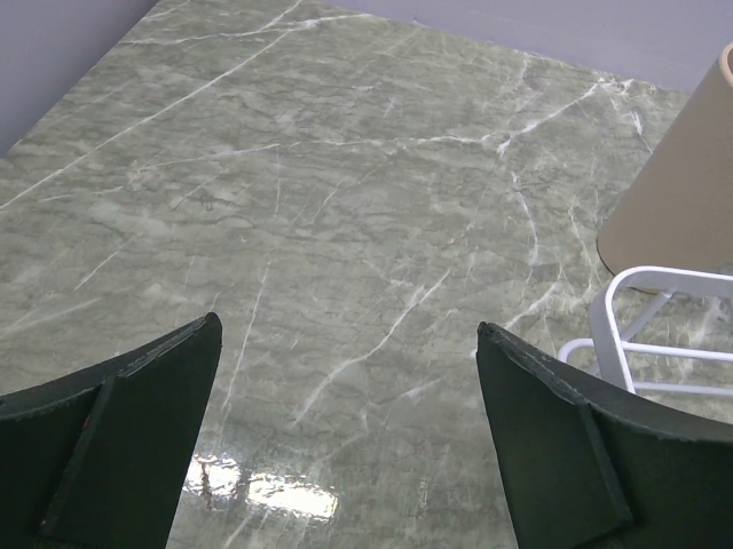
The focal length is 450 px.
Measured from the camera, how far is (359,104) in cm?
35.5

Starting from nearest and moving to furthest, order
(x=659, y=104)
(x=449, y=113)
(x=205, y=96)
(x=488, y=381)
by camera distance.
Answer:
(x=488, y=381)
(x=205, y=96)
(x=449, y=113)
(x=659, y=104)

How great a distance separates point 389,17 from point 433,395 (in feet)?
1.24

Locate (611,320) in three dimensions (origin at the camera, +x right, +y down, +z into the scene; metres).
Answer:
(0.071, 0.013, 0.129)

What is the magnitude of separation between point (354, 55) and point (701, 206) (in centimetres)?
29.4

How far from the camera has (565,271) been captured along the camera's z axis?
0.948 ft

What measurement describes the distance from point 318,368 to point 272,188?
12.9cm

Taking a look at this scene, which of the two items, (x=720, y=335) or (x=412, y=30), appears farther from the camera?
(x=412, y=30)

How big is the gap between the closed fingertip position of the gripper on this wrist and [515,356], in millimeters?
57

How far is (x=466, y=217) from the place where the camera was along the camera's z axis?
0.994 ft

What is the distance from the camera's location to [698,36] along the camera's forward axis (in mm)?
399

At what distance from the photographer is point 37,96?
31.2cm

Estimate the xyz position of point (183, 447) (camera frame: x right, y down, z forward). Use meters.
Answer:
(-0.050, 0.047, 0.122)

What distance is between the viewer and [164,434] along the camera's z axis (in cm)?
10.9

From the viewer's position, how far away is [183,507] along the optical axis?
18.9cm

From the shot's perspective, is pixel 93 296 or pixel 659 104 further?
pixel 659 104

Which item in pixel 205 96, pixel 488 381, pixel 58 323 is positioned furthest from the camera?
pixel 205 96

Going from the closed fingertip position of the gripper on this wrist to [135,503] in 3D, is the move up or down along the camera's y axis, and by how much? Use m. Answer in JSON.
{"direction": "down", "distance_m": 0.032}

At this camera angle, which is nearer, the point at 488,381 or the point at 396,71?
the point at 488,381

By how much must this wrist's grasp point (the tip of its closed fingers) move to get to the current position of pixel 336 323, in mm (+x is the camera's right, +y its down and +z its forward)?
(-10, 7, 98)

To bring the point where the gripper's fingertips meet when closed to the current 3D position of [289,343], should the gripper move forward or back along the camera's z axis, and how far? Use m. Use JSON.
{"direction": "forward", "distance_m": 0.088}

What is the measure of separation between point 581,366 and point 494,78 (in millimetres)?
276

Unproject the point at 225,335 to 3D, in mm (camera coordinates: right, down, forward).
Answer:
(-73, 31, 235)

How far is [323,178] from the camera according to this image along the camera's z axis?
0.31 meters

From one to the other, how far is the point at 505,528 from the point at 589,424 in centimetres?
15.6

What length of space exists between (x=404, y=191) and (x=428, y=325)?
0.337ft

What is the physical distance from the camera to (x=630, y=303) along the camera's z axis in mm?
282
